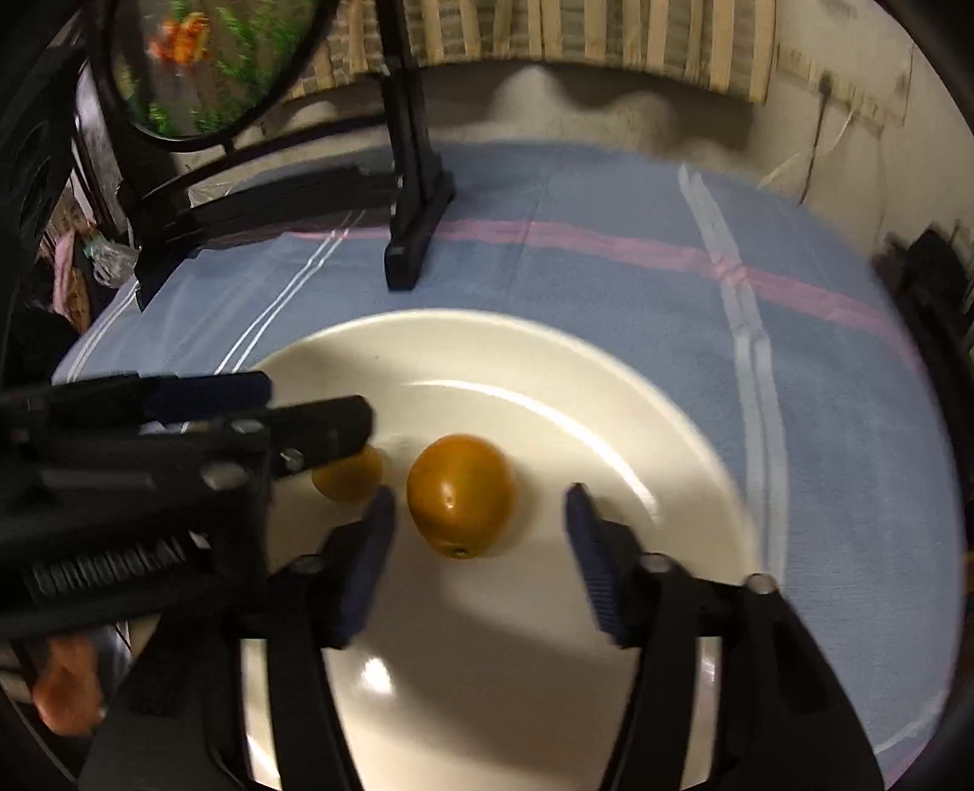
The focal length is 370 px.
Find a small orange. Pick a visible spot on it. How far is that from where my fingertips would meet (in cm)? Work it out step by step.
Where the fingertips would meet: pixel (485, 500), depth ≈ 12.9 cm
Small orange: pixel (461, 482), depth ≈ 11.5 cm
Forward = object depth − fingertip depth = 11.5 − 12.9 = -1.4 cm
Right of the fingertips ≈ -0.8 cm
Down from the fingertips ≈ -1.0 cm
Distance = √(forward² + right² + down²) = √((-1.4)² + (-0.8)² + (-1.0)²) = 1.9 cm
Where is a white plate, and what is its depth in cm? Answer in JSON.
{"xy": [481, 674], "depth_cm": 10.7}
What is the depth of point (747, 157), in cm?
55.0
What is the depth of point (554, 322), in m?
0.19
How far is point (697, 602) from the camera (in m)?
0.06
